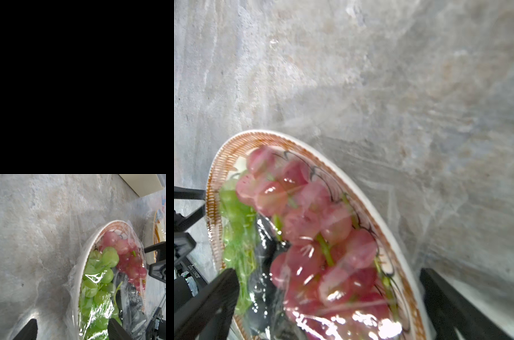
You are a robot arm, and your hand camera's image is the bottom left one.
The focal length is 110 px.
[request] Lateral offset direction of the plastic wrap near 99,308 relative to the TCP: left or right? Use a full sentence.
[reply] To center on the plastic wrap near 99,308, the arm must translate right.
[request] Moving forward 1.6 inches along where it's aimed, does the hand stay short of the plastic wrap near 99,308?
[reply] no
